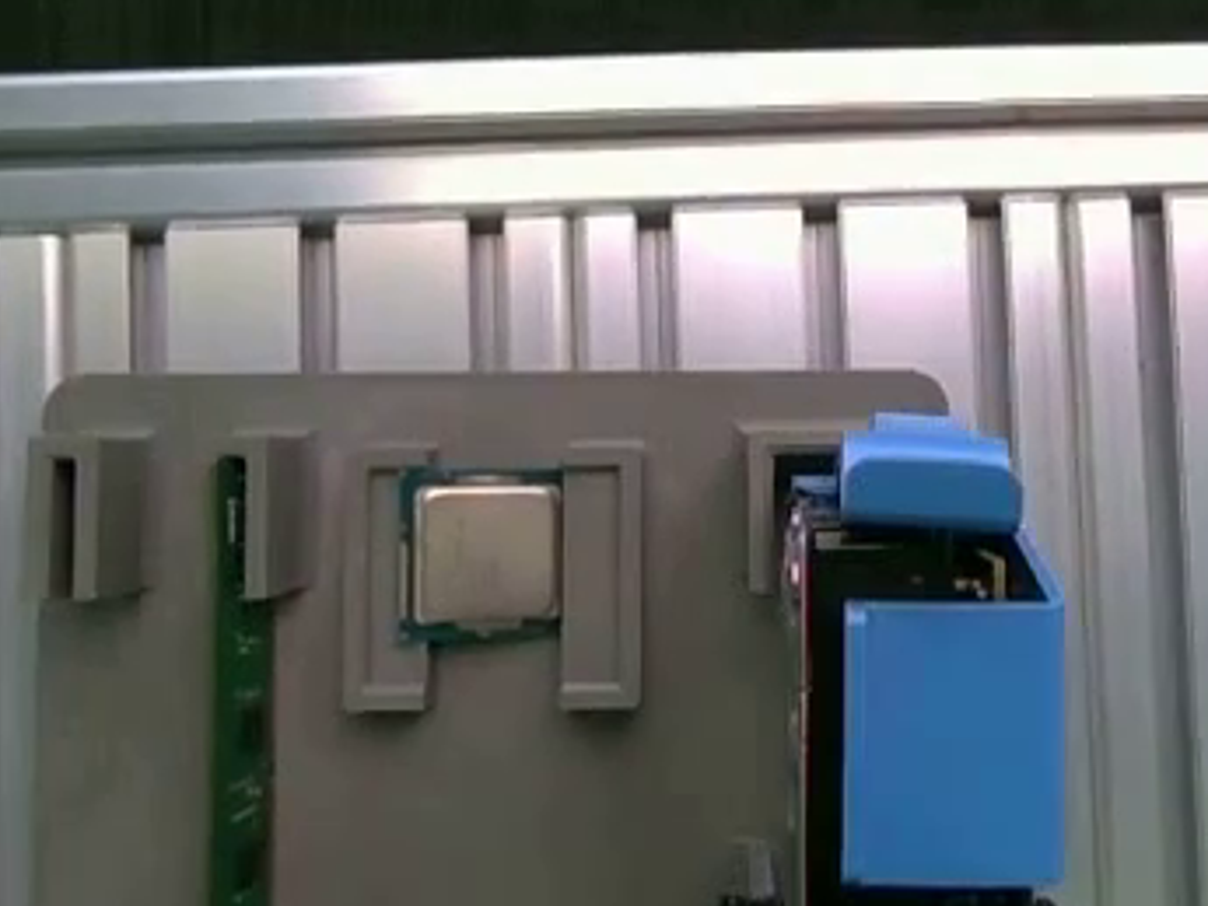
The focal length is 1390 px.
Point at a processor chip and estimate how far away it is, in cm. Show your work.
Position in the image: (491, 550)
Endpoints: (484, 480), (484, 631)
Apparent span = 631 - 480 = 151 px
Physical span ~ 3.3 cm
Depth = focal length * physical span / apparent span = 1390 * 3.3 / 151 = 30.4 cm
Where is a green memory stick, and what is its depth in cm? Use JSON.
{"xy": [239, 732], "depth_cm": 29.3}
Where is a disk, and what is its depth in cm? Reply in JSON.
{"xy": [950, 746], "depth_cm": 12.7}
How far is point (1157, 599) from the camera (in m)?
0.331
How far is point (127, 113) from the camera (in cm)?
32.1
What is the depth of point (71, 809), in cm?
30.5
